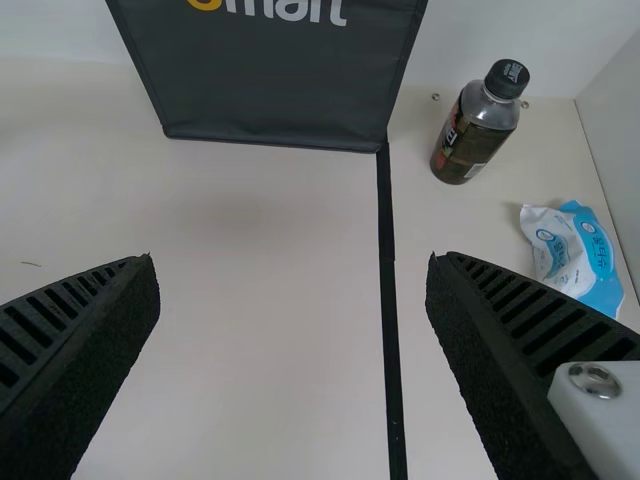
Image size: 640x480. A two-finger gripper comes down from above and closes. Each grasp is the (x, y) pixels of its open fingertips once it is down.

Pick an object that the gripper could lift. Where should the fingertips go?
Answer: [[457, 82], [536, 110]]

